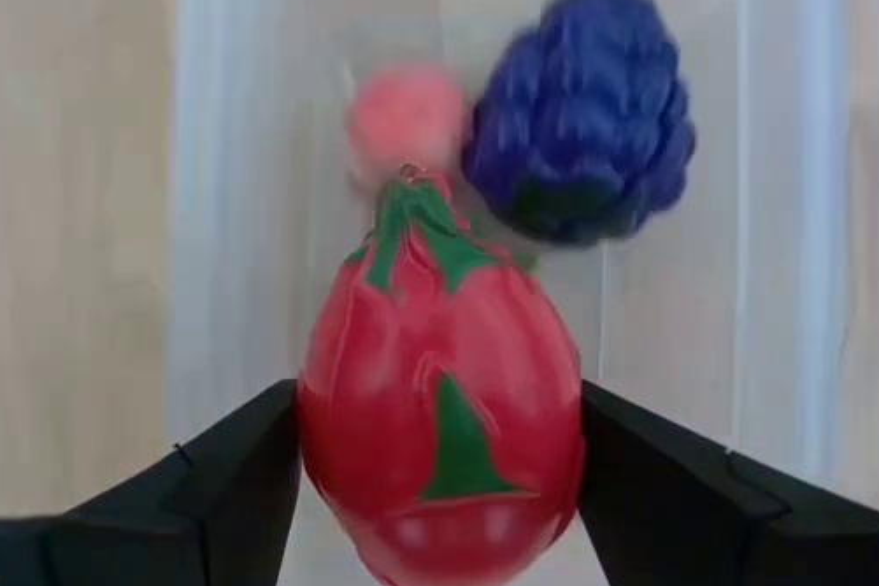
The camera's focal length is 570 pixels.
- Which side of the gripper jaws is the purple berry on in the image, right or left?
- Right
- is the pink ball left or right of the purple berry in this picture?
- Left
